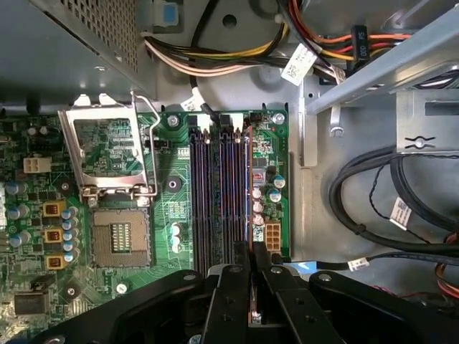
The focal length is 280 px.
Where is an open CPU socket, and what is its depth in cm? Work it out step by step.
Pixel: (118, 239)
Edge pixels: (120, 209), (121, 266)
Apparent size = √((121 − 120)² + (266 − 209)²) = 57 px
Real size ≈ 4.0 cm
Distance from the camera = focal length × real size / apparent size = 280 × 4.0 / 57 = 19.6 cm
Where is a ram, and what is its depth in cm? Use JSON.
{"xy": [250, 193], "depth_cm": 19.0}
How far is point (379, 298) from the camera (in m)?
0.09
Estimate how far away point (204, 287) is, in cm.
11.0
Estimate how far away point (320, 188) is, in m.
0.21
